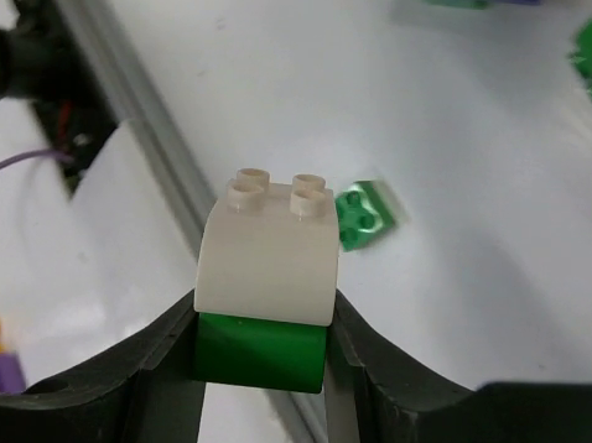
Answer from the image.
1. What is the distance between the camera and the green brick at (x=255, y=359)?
11.3 centimetres
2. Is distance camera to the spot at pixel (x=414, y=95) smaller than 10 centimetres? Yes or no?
no
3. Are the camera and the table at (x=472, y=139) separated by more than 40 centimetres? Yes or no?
no
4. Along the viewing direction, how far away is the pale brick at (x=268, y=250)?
11.1 centimetres
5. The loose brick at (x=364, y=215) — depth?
28.6 centimetres
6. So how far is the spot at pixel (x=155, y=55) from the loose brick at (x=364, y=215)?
24.3 centimetres
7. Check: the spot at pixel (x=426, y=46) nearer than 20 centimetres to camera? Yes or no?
no
